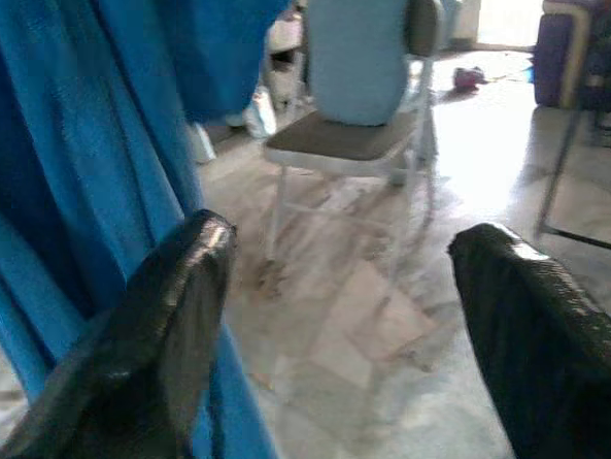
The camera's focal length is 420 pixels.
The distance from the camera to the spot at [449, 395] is 88.8 centimetres.
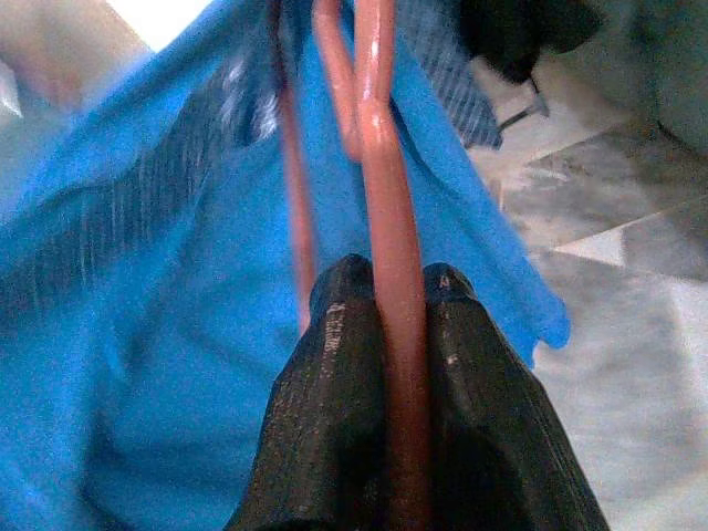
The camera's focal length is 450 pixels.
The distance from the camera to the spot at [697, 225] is 81.8 centimetres.
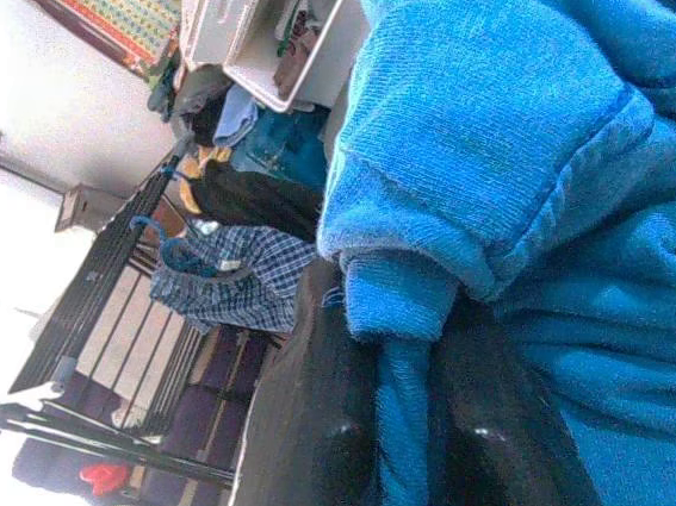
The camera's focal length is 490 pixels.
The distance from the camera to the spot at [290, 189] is 89.9 centimetres.
